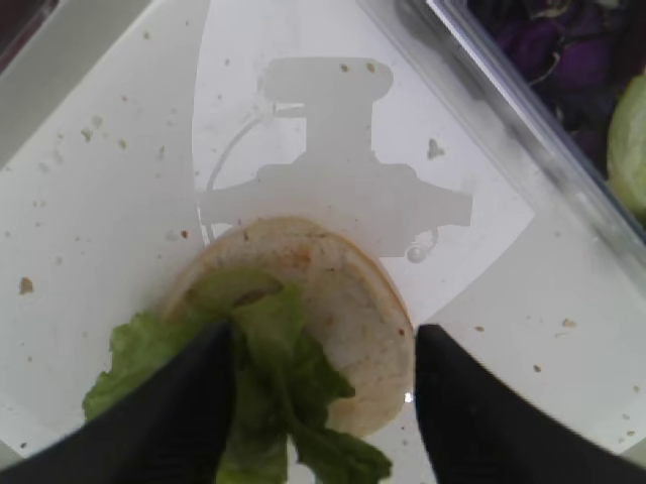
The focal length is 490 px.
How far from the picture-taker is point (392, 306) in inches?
6.46

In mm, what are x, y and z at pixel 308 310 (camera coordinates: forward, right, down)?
(164, -6, 28)

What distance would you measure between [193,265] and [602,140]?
13.6 cm

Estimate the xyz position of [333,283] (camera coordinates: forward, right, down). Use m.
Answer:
(0.162, 0.003, 0.019)

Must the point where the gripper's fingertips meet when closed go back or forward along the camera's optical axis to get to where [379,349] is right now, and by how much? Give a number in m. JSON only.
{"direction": "forward", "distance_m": 0.048}

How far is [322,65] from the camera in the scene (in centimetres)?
15.6

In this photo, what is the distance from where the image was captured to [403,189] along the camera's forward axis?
167 mm

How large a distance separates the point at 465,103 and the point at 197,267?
4.06 inches

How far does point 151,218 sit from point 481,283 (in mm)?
118

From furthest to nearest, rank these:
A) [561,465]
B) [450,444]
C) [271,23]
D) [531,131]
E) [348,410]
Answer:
[348,410], [271,23], [531,131], [450,444], [561,465]

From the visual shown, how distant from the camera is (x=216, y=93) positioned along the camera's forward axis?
0.16 meters

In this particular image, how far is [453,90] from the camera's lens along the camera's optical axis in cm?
15.8

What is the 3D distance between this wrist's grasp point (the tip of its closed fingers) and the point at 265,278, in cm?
5.0

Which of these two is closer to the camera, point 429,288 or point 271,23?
point 271,23

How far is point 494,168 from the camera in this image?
0.16 metres

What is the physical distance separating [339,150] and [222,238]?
50 millimetres

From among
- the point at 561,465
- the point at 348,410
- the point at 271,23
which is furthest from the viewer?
the point at 348,410

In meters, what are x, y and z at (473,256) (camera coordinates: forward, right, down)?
(0.173, 0.052, 0.010)

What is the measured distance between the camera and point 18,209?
171 millimetres

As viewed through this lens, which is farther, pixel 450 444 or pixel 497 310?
pixel 497 310

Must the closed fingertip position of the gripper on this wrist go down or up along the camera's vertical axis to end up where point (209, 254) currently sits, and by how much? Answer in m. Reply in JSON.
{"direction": "up", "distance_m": 0.024}

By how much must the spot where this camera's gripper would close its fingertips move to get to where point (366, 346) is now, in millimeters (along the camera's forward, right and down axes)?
(48, 14, 8)

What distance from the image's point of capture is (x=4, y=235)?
6.85 inches

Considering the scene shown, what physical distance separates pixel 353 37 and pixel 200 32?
4.8cm

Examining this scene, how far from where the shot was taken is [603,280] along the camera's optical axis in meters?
0.17

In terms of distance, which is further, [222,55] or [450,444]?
[222,55]

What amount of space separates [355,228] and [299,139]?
36 millimetres
